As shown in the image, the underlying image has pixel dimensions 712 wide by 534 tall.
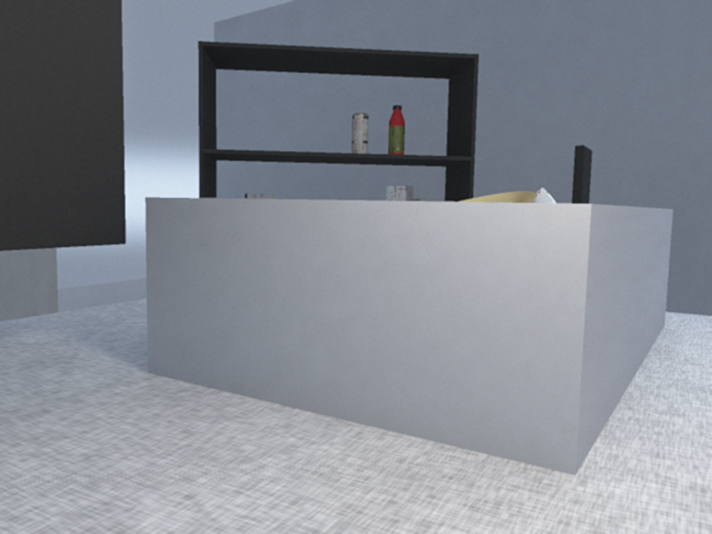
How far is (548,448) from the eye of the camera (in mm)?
390

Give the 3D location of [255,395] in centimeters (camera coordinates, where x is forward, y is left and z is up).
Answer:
(51.8, 8.6, -11.0)

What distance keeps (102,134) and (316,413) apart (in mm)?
340

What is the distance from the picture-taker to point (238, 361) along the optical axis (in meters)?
0.526

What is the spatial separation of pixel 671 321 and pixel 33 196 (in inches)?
34.22

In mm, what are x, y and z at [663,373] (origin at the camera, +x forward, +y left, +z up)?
(627, -318, -110)

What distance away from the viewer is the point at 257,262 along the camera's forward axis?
50.6 cm

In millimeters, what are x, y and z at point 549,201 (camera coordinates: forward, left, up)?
(743, -237, 80)

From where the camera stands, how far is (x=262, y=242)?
50.2 centimetres

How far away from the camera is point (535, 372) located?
0.390 metres

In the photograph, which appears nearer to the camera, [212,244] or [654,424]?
[654,424]

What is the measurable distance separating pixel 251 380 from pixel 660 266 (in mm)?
551

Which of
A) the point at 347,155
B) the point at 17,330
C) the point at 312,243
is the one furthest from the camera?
the point at 347,155

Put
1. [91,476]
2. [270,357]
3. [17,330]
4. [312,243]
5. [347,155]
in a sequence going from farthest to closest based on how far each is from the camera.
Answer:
[347,155] > [17,330] > [270,357] > [312,243] > [91,476]

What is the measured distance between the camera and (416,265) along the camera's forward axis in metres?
0.429

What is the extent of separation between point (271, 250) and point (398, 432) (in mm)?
176

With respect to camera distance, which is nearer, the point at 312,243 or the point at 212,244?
the point at 312,243

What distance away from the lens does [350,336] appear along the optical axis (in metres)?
0.463

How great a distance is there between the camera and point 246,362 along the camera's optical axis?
0.521 meters

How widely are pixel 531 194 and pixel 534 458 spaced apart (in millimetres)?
465

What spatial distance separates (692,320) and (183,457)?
2.722 ft

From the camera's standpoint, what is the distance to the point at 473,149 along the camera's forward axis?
1871 mm
